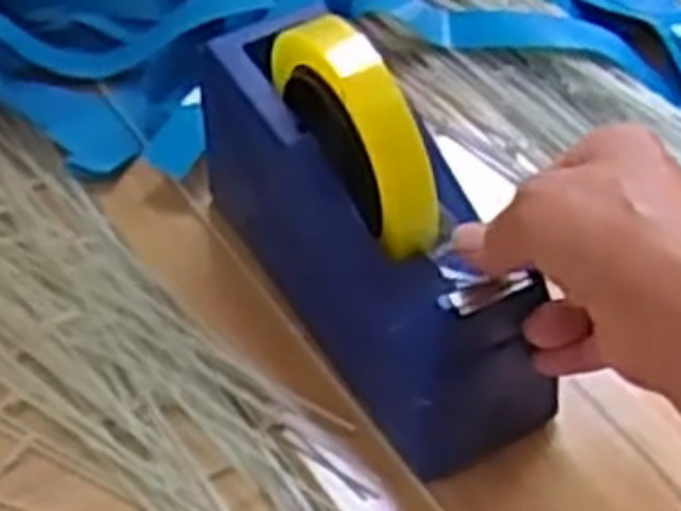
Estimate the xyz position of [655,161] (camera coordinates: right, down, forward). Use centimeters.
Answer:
(10.4, -3.1, 44.0)

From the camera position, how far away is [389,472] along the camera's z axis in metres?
0.56

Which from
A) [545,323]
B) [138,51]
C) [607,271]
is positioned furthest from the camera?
[138,51]

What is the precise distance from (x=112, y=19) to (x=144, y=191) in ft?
0.40

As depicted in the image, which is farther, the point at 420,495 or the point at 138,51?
the point at 138,51

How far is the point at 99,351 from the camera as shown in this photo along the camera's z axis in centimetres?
59.4

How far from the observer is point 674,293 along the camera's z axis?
383mm

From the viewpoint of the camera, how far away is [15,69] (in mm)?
714

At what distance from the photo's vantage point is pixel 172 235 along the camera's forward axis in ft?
2.14

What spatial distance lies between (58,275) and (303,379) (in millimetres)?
128

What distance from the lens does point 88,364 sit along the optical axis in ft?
1.93

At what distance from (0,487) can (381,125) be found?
220mm

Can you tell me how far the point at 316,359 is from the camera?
1.947 ft

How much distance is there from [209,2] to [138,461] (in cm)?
27.9

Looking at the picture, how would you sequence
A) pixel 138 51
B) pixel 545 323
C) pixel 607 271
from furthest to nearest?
pixel 138 51 > pixel 545 323 > pixel 607 271

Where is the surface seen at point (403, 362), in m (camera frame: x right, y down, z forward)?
(0.025, 0.042, 0.521)

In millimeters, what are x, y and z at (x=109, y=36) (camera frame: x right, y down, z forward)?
(-125, -118, 736)

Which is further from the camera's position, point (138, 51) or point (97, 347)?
point (138, 51)

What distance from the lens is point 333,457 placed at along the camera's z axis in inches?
22.19

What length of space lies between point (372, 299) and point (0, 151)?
0.24 metres

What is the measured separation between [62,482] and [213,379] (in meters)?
0.08

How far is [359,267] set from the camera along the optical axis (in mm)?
545

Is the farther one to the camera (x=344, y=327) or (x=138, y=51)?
(x=138, y=51)
